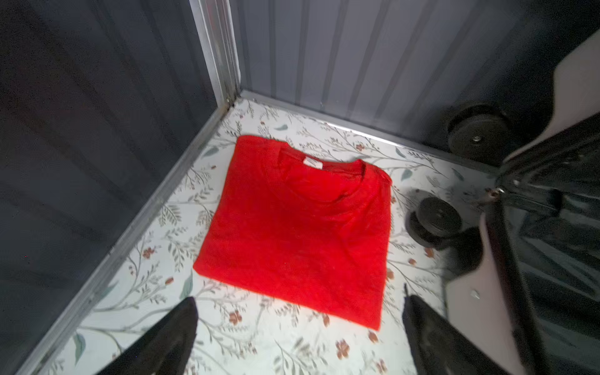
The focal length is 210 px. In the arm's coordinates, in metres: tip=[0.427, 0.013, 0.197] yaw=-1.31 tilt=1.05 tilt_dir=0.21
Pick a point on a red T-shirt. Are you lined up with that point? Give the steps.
Red T-shirt: pixel (297, 240)
Spot straight below the gripper: (284, 325)
Gap right in the image: about 0.013 m
Gap up in the image: about 0.090 m
Image right, in the arm's axes = (cos(yaw), sin(yaw)) = (cos(-1.31), sin(-1.31)) = (0.258, -0.966)
Image up, in the arm's axes = (-sin(yaw), cos(yaw)) = (0.966, 0.258)
Move = gap right * image right + gap up * image up = 0.013 * (0.258, -0.966) + 0.090 * (0.966, 0.258) = (0.090, 0.011) m
Goal = tip + move = (0.427, 0.013) + (0.090, 0.011) = (0.517, 0.024) m
Length of the move = sqrt(0.090^2 + 0.011^2) = 0.091 m
Lined up (within 0.02 m)? 0.091 >= 0.02, so no
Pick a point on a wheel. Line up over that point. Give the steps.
Wheel: pixel (438, 217)
Spot straight below the gripper: (284, 325)
Gap right in the image: about 0.201 m
Gap up in the image: about 0.113 m
Image right, in the arm's axes = (cos(yaw), sin(yaw)) = (cos(-1.31), sin(-1.31)) = (0.258, -0.966)
Image up, in the arm's axes = (-sin(yaw), cos(yaw)) = (0.966, 0.258)
Move = gap right * image right + gap up * image up = 0.201 * (0.258, -0.966) + 0.113 * (0.966, 0.258) = (0.161, -0.165) m
Goal = tip + move = (0.427, 0.013) + (0.161, -0.165) = (0.588, -0.152) m
Length of the move = sqrt(0.161^2 + (-0.165)^2) = 0.231 m
Lined up before moving (within 0.02 m)? 0.231 >= 0.02, so no
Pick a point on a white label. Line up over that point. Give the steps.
White label: pixel (309, 162)
Spot straight below the gripper: (284, 325)
Gap right in the image: about 0.031 m
Gap up in the image: about 0.205 m
Image right, in the arm's axes = (cos(yaw), sin(yaw)) = (cos(-1.31), sin(-1.31)) = (0.258, -0.966)
Image up, in the arm's axes = (-sin(yaw), cos(yaw)) = (0.966, 0.258)
Move = gap right * image right + gap up * image up = 0.031 * (0.258, -0.966) + 0.205 * (0.966, 0.258) = (0.206, 0.023) m
Goal = tip + move = (0.427, 0.013) + (0.206, 0.023) = (0.633, 0.036) m
Length of the move = sqrt(0.206^2 + 0.023^2) = 0.207 m
Lined up before moving (within 0.02 m)? 0.207 >= 0.02, so no
